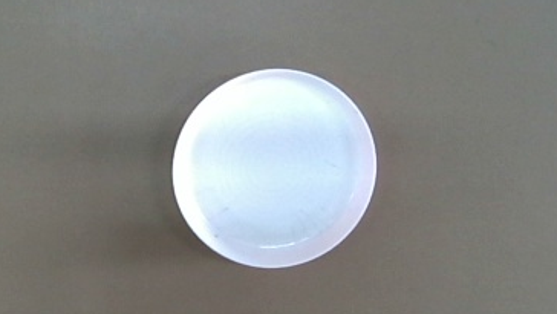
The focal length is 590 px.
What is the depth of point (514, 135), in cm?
55.2
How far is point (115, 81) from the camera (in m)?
0.540
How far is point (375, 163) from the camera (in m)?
0.539
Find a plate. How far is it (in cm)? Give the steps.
Pixel: (273, 155)
Edge pixels: (173, 168), (375, 168)
Apparent size = 375 - 173 = 202 px
True size ~ 18.5 cm
Depth = focal length * true size / apparent size = 590 * 18.5 / 202 = 54.0 cm
